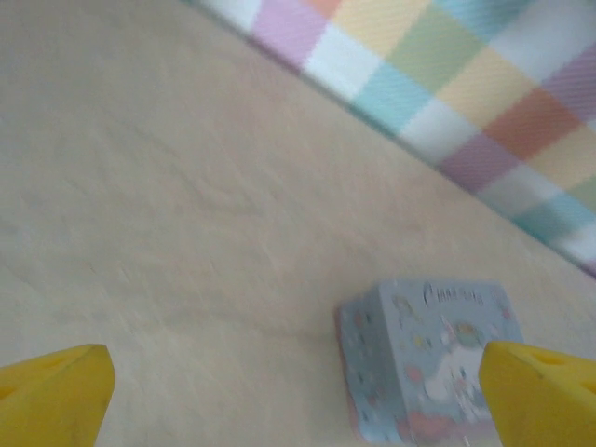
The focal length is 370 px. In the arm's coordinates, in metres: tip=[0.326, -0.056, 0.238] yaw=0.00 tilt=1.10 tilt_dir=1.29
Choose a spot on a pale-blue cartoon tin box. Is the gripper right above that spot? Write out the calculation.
Pale-blue cartoon tin box: at (414, 337)
Spot straight below the gripper: (148, 425)
Offset right in the image: about 0.185 m
Offset up in the image: about 0.063 m
Image right, in the arm's axes = (cos(yaw), sin(yaw)) = (cos(0.00), sin(0.00)) = (1.000, 0.000)
Image up, in the arm's axes = (-sin(yaw), cos(yaw)) = (0.000, 1.000)
Move = offset right * image right + offset up * image up = 0.185 * (1.000, 0.000) + 0.063 * (0.000, 1.000) = (0.185, 0.063) m
Target = tip + move = (0.326, -0.056) + (0.185, 0.063) = (0.511, 0.007) m
Distance to move = sqrt(0.185^2 + 0.063^2) = 0.195 m
Lined up (within 0.02 m)? 0.195 >= 0.02, so no
